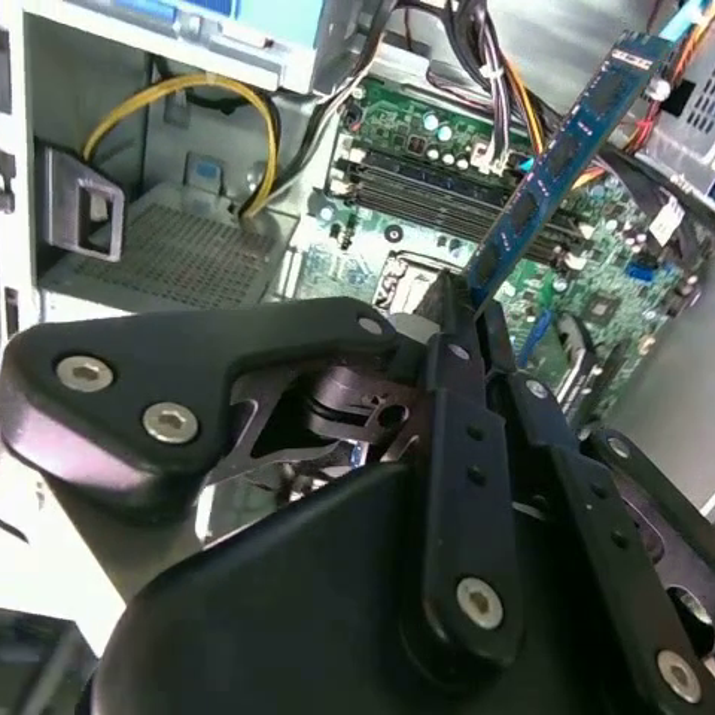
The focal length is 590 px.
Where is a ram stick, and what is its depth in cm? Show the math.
Pixel: (568, 155)
Opposite edges: (469, 285), (652, 35)
Span in pixels = √((652 − 469)² + (285 − 35)²) = 310 px
Physical span ≈ 7.1 cm
Distance from the camera = focal length × physical span ÷ span in pixels = 590 × 7.1 ÷ 310 = 13.5 cm
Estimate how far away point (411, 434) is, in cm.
9.9
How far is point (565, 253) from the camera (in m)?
0.36
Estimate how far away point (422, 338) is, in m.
0.13
